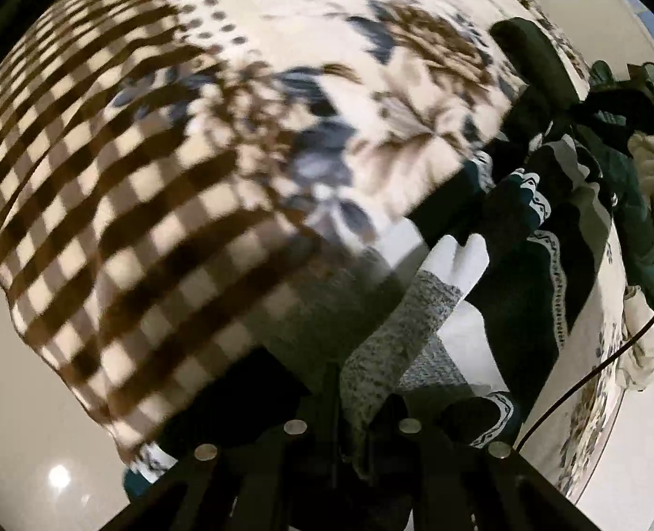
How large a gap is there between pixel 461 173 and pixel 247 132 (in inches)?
6.04

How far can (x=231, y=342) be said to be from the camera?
0.132 meters

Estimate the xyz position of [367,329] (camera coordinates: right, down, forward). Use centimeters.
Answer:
(2.1, 3.4, 15.1)

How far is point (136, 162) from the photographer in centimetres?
12.3

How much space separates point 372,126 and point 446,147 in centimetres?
6.5

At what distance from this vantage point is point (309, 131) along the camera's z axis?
0.161 metres

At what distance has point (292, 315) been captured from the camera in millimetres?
144

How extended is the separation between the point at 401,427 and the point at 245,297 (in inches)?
3.77

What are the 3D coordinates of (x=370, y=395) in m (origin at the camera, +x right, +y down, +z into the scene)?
(0.014, 0.045, 0.091)

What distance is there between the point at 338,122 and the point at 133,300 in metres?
0.155

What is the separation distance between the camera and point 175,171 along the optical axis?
0.131 m

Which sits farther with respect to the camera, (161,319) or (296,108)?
(296,108)

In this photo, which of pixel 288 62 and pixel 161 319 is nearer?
pixel 161 319

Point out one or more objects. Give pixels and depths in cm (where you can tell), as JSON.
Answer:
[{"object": "striped knit sweater", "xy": [530, 276]}, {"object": "cable", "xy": [596, 370]}, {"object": "floral bedspread", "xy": [298, 96], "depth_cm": 16.1}, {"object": "pale floor", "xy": [25, 436]}]

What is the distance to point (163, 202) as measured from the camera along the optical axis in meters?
0.127

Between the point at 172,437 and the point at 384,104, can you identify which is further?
the point at 384,104

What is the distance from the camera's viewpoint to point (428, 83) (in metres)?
0.208

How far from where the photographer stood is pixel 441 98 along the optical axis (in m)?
0.210
